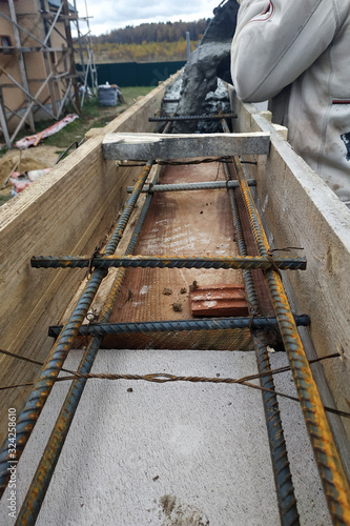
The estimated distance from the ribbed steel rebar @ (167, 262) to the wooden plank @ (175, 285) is 6.4 centimeters.
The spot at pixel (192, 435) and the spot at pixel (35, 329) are 23.3 centimeters apart.
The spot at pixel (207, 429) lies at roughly 55.3 centimeters from the camera.
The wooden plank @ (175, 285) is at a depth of 61.6 centimeters.
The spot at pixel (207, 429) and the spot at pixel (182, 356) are 9.3 centimeters apart.
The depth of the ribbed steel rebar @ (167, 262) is 56.1 centimeters.
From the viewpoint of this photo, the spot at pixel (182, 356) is 58.1 centimeters away.
